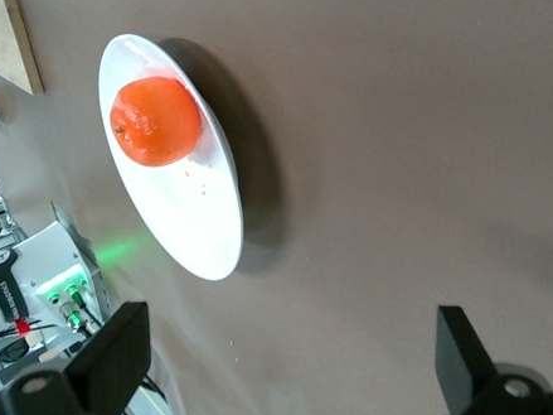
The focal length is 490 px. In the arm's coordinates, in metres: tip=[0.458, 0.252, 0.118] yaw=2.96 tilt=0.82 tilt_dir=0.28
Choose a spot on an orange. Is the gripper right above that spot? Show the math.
Orange: at (154, 111)
Going straight down, the gripper lands at: (473, 179)
Offset right in the picture ~ -0.242 m
Offset up in the picture ~ -0.018 m (measured parallel to the ground, though from here the point appears above the landing spot)
Picture right, in the arm's axes = (cos(yaw), sin(yaw)) = (cos(2.96), sin(2.96)) = (-0.984, 0.181)
Picture up, in the arm's axes = (-sin(yaw), cos(yaw)) = (-0.181, -0.984)
Move = offset right * picture right + offset up * picture up = -0.242 * (-0.984, 0.181) + (-0.018) * (-0.181, -0.984) = (0.241, -0.026) m
Goal = tip + move = (0.458, 0.252) + (0.241, -0.026) = (0.699, 0.226) m
Length of the move = sqrt(0.241**2 + (-0.026)**2) = 0.242 m
Lined up (within 0.02 m)? 0.242 >= 0.02, so no
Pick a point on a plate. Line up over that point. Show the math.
Plate: at (188, 204)
Going straight down, the gripper lands at: (473, 179)
Offset right in the picture ~ -0.283 m
Offset up in the picture ~ -0.138 m
Picture right, in the arm's axes = (cos(yaw), sin(yaw)) = (cos(2.96), sin(2.96)) = (-0.984, 0.181)
Picture up, in the arm's axes = (-sin(yaw), cos(yaw)) = (-0.181, -0.984)
Move = offset right * picture right + offset up * picture up = -0.283 * (-0.984, 0.181) + (-0.138) * (-0.181, -0.984) = (0.303, 0.085) m
Goal = tip + move = (0.458, 0.252) + (0.303, 0.085) = (0.761, 0.337) m
Length of the move = sqrt(0.303**2 + 0.085**2) = 0.315 m
Lined up already (within 0.02 m)? 0.315 >= 0.02, so no
